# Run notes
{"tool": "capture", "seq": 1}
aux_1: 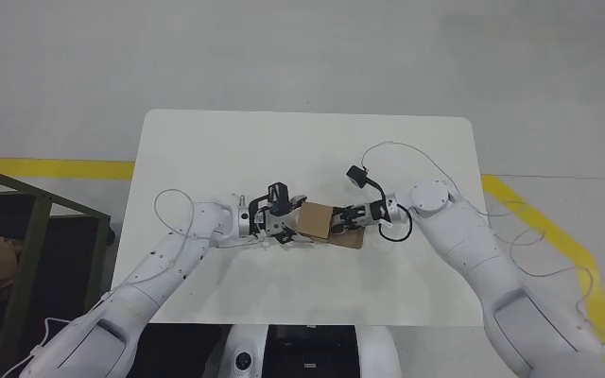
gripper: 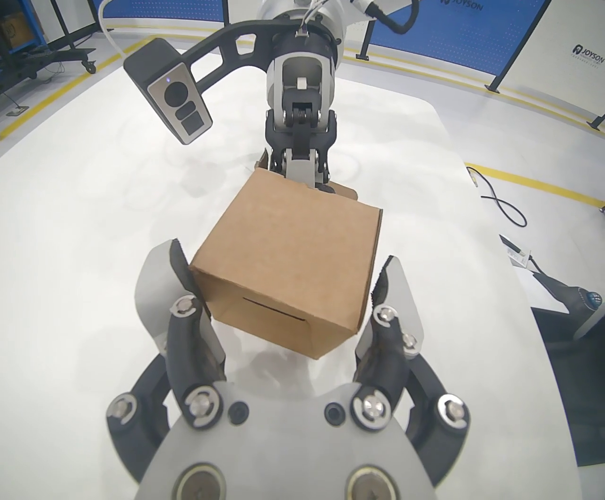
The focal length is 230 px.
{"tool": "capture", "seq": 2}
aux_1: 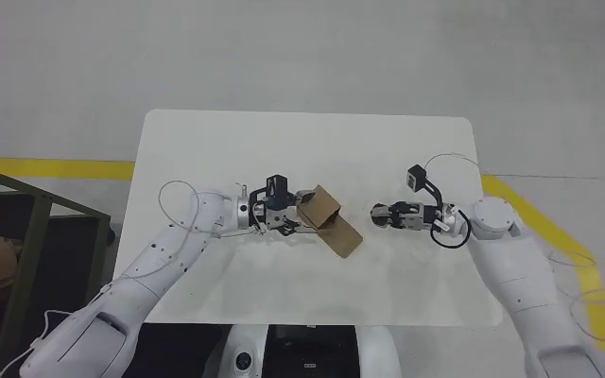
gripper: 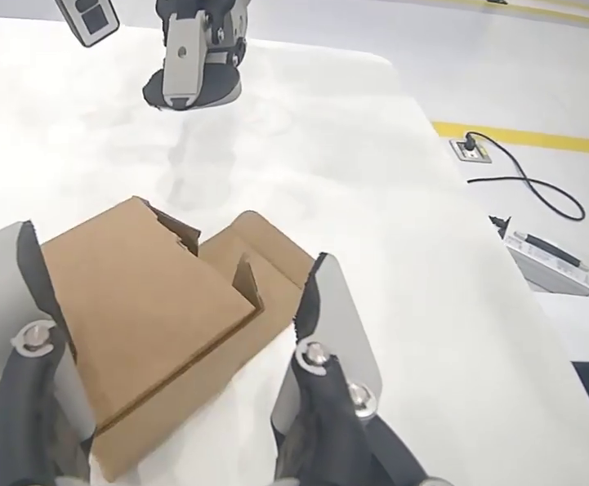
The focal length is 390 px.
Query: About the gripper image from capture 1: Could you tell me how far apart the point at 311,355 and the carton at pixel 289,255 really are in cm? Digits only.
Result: 8.0
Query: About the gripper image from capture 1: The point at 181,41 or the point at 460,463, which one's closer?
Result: point at 460,463
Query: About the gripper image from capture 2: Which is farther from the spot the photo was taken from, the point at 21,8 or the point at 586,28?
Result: point at 586,28
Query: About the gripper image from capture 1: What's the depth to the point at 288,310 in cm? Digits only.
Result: 9.8
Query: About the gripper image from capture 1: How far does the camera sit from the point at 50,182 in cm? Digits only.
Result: 21.7
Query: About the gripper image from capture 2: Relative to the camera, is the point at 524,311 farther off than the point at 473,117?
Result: No
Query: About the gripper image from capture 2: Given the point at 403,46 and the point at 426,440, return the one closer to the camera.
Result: point at 426,440
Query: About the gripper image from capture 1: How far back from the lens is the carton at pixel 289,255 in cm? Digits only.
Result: 10.8
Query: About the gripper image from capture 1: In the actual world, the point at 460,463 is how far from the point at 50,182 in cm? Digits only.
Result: 42.6
